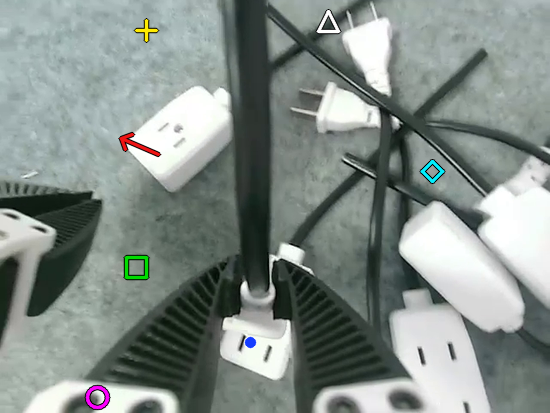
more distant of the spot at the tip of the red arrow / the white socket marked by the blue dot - the spot at the tip of the red arrow
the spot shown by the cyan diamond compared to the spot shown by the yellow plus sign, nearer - the spot shown by the cyan diamond
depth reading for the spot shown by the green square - 7.9 in
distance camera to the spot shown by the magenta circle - 2.8 in
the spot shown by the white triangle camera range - 8.2 in
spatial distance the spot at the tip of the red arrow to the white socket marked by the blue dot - 5.2 in
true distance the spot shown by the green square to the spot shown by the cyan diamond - 6.2 in
